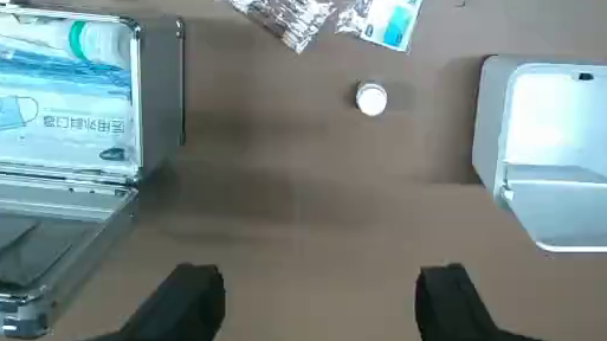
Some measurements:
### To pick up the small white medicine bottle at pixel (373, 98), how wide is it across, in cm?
About 3.4 cm, judging by the image.

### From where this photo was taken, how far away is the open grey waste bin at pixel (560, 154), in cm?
54.9 cm from the camera.

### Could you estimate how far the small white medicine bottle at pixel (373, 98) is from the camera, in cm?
Approximately 49.1 cm.

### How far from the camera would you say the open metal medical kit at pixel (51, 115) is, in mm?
It's roughly 497 mm from the lens.

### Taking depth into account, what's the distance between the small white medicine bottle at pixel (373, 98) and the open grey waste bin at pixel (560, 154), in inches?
Estimated: 9.6 in.

